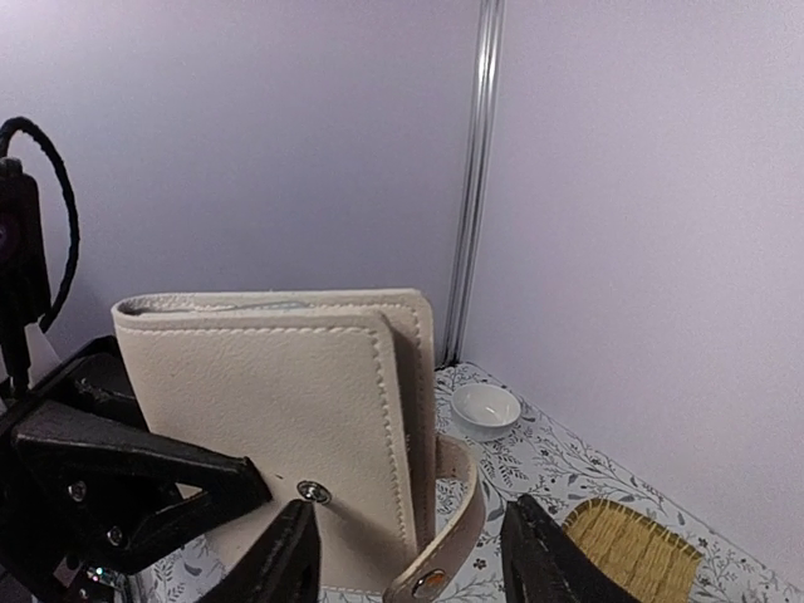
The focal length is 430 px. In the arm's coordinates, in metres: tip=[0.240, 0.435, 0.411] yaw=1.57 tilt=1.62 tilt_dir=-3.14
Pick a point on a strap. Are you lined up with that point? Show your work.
Strap: at (440, 562)
Spot straight below the gripper: (409, 520)
Gap right in the image ≈ 0.008 m
Gap up in the image ≈ -0.007 m
Image right, in the arm's axes = (cos(yaw), sin(yaw)) = (cos(1.57), sin(1.57)) = (0.001, 1.000)
Image up, in the arm's axes = (-sin(yaw), cos(yaw)) = (-1.000, 0.001)
Move = gap right × image right + gap up × image up = 0.008 × (0.001, 1.000) + (-0.007) × (-1.000, 0.001) = (0.007, 0.008) m
Target = tip + move = (0.240, 0.435) + (0.007, 0.008) = (0.247, 0.443) m
Length of the move = √(0.007² + 0.008²) = 0.011 m
Lined up (within 0.02 m)? 0.011 < 0.02, so yes
